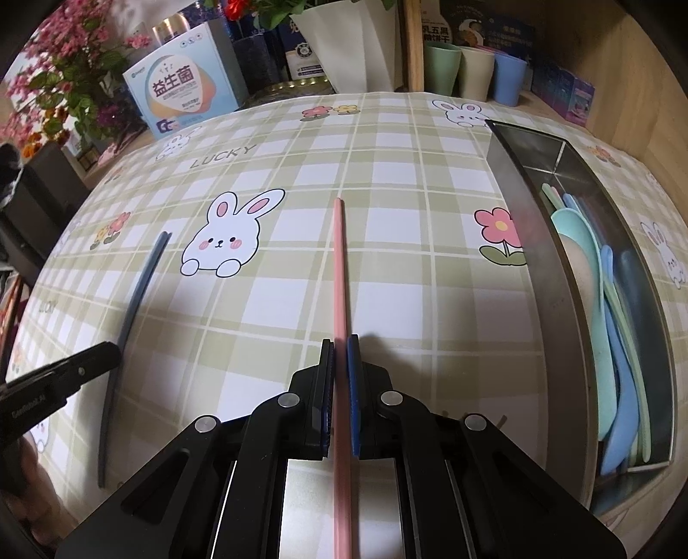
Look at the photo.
Which would the camera see as farther away: point x=524, y=147 or point x=432, y=374?
A: point x=432, y=374 B: point x=524, y=147
B
In this photo, does point x=209, y=236 lie less than 5.9 inches from the point the shot was taken from?
A: No B: Yes
A
how far away is point x=179, y=338 from the camera in this shot
A: 10.0 inches B: 3.3 inches C: 5.7 inches D: 17.4 inches
C
Quick one: how much further out is point x=205, y=170 than point x=428, y=183?
A: 4.6 inches B: 2.8 inches C: 1.7 inches D: 7.5 inches
B
Tell me how far into the scene point x=525, y=98 sits, measured from the camera.
A: 30.5 inches B: 14.6 inches
B
